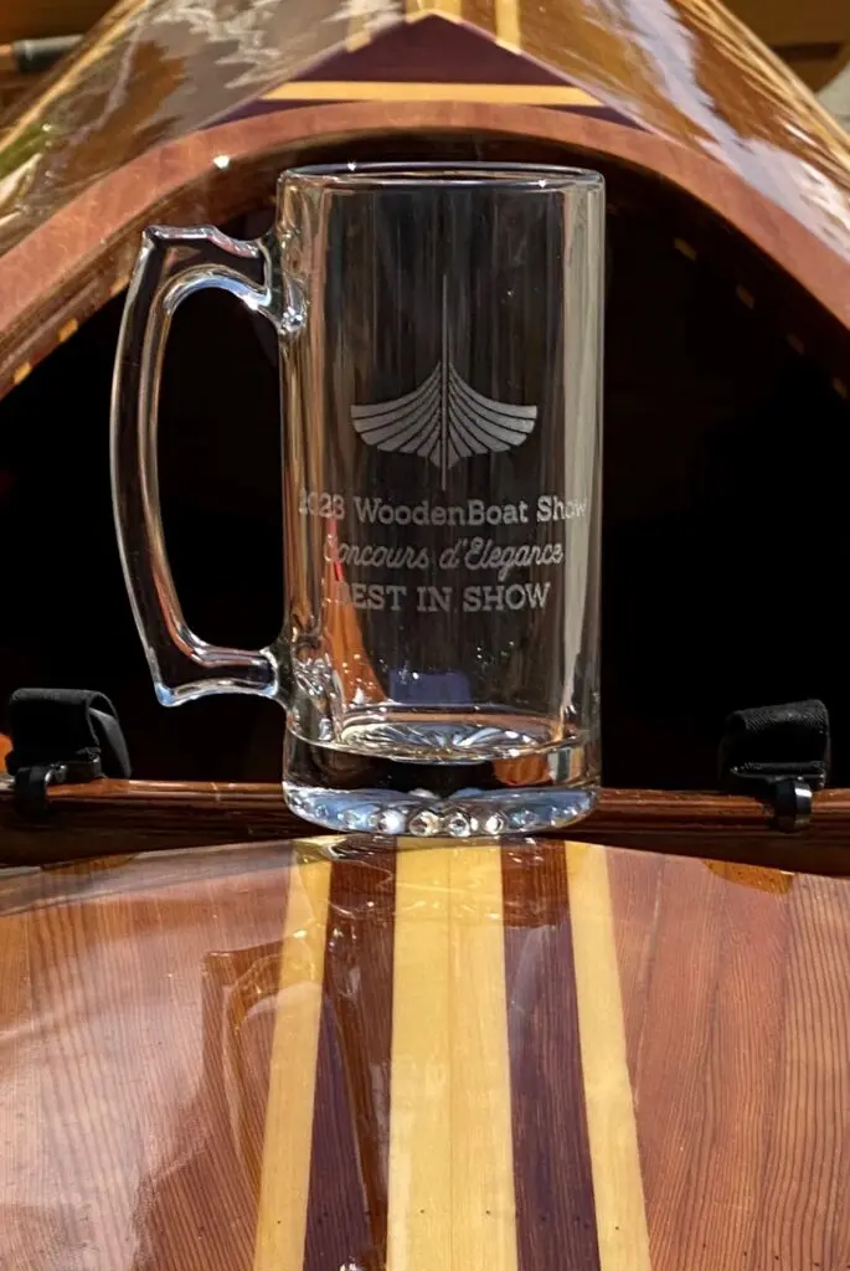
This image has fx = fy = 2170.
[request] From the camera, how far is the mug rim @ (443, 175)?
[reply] 22.0 in
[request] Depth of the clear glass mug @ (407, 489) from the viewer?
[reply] 21.5 in
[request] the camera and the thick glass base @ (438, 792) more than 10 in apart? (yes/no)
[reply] yes
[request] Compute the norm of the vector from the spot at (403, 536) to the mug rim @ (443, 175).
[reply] 3.7 in
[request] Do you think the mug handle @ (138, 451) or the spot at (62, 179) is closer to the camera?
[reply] the mug handle @ (138, 451)
